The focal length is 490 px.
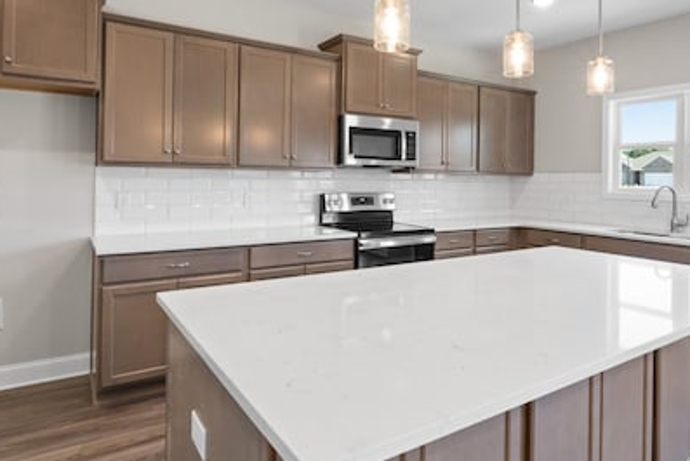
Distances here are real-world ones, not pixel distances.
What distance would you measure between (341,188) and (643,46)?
2858mm

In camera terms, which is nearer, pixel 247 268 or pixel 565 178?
pixel 247 268

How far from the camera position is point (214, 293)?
174cm

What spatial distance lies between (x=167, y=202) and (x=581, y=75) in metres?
3.86

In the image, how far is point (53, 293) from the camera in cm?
316

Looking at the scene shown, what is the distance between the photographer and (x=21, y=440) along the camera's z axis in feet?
8.30

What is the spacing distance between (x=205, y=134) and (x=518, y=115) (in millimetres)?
3201

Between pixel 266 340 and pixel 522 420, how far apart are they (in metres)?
0.67

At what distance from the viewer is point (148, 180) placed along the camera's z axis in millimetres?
3332

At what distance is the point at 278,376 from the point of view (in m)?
1.05

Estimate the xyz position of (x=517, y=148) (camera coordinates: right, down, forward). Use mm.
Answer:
(1759, -843, 4872)

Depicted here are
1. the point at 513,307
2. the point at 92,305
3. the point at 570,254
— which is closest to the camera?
the point at 513,307

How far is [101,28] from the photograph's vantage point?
2.80m

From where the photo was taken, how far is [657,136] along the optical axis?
401cm

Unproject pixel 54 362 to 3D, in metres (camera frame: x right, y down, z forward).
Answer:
(-1.76, 0.79, 3.20)

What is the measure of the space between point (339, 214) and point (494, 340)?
9.44 ft

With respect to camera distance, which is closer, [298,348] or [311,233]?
[298,348]

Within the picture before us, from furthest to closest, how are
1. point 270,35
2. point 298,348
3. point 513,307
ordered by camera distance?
point 270,35 → point 513,307 → point 298,348

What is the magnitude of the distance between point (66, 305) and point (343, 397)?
2.84m

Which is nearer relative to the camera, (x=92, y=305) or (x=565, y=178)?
(x=92, y=305)

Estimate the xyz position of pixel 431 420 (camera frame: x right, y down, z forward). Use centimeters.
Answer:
(15, 32, 87)

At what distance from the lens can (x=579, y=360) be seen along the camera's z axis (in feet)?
3.67

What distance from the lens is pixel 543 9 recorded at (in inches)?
144
